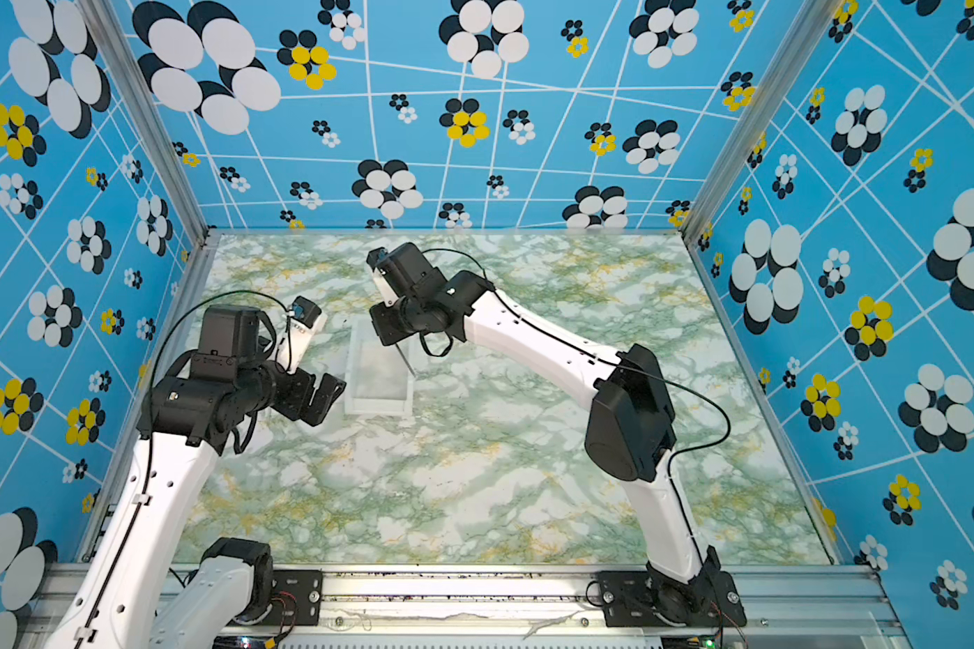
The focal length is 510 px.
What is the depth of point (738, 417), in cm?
93.4
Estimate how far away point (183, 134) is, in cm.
105.7
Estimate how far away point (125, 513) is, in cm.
43.4
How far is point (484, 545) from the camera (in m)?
0.801
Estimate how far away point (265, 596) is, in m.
0.677
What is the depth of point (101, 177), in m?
0.900
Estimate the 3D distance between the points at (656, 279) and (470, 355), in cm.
46.1
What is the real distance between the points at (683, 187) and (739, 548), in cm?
73.4
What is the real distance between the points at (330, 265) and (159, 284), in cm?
37.5
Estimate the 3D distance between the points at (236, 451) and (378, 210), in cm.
74.2
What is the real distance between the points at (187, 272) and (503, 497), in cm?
86.0
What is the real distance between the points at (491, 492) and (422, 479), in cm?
11.7
